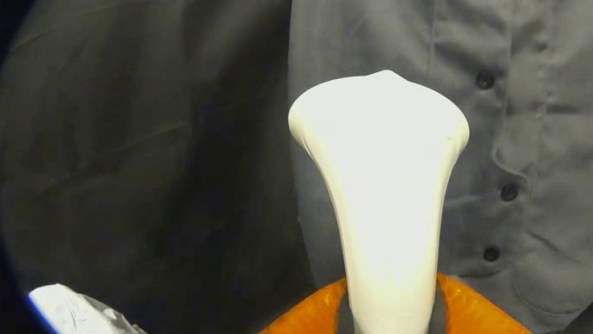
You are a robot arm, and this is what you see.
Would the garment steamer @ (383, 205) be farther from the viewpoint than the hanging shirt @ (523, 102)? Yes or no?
no
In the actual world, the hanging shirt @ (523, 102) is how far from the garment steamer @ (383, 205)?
14.0 cm
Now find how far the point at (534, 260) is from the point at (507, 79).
17.3 cm
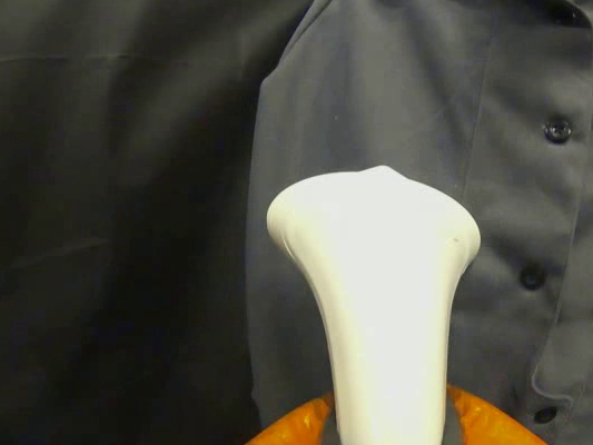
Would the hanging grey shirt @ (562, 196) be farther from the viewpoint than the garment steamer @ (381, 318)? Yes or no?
yes
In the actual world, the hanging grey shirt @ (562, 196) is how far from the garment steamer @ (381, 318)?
13.3 cm
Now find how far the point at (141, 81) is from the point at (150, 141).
13.9 cm
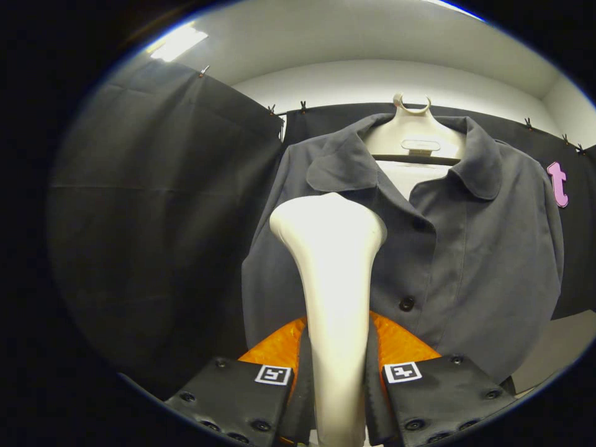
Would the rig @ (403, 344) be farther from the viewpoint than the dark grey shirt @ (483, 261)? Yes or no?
no
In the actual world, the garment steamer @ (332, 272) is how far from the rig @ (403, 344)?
6.3 cm
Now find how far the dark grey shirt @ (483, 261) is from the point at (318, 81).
201.0 cm
